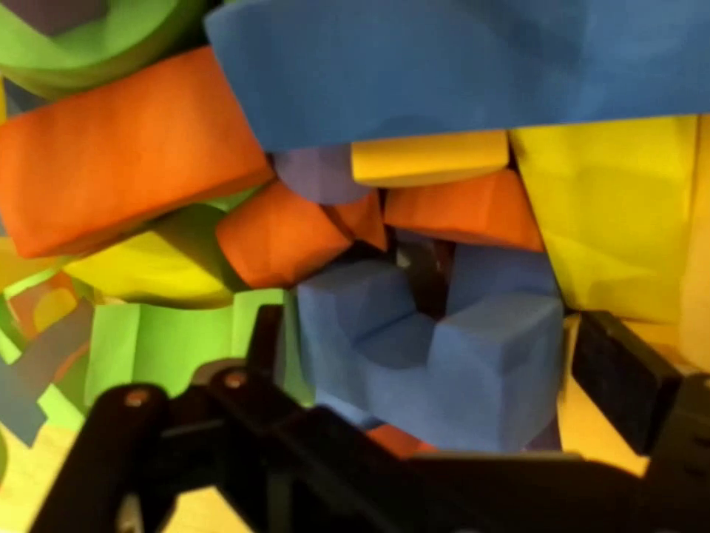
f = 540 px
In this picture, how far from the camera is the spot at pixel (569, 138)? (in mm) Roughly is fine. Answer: 131
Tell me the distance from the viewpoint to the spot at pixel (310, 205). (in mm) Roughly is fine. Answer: 151
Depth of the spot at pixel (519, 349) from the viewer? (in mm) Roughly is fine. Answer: 144
